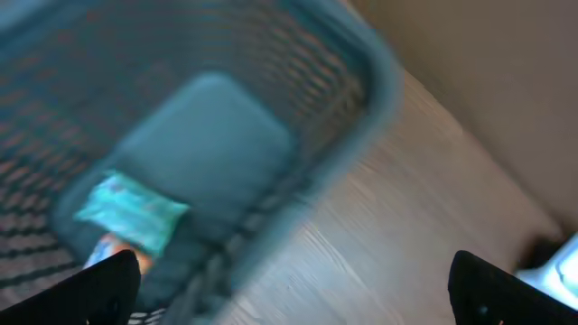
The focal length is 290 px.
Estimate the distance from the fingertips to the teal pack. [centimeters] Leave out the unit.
40.4
